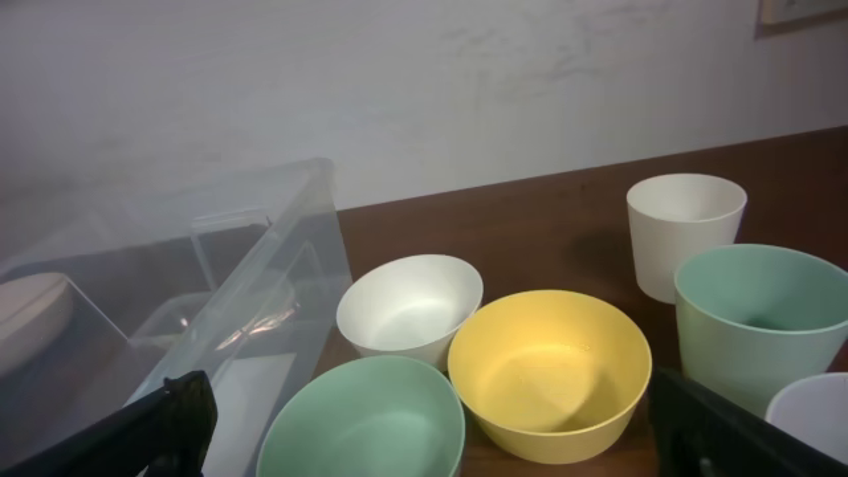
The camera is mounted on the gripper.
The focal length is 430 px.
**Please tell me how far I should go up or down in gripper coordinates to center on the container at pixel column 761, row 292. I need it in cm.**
The gripper's vertical error to the container at pixel column 761, row 292, expressed in its own frame, is 6.6cm down.

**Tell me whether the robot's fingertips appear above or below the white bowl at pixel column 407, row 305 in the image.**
The robot's fingertips appear below the white bowl at pixel column 407, row 305 in the image.

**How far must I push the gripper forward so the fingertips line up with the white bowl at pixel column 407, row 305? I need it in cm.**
Around 26.9cm to go.

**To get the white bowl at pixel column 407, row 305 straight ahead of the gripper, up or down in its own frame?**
To aim directly at the white bowl at pixel column 407, row 305, the end effector must shift, in its own frame, down.

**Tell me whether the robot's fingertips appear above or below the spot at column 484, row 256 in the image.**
In the image, the robot's fingertips are below the spot at column 484, row 256.

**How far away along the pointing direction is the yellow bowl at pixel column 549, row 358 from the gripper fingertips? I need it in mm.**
179mm ahead.

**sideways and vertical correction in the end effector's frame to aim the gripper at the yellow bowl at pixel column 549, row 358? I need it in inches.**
Aligning the claw with the yellow bowl at pixel column 549, row 358 in the end effector's frame takes 3.7in to the right and 5.6in down.

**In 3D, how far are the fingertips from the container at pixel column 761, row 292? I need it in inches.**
That's about 10.3in.

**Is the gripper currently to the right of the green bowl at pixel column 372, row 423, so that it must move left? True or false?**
true

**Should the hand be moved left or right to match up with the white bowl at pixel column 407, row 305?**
Pretty sure it's left.

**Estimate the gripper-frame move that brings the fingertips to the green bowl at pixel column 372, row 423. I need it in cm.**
The fingertips will meet the green bowl at pixel column 372, row 423 after a gripper-frame move of 3.4cm to the left, 17.0cm down and 14.5cm forward.

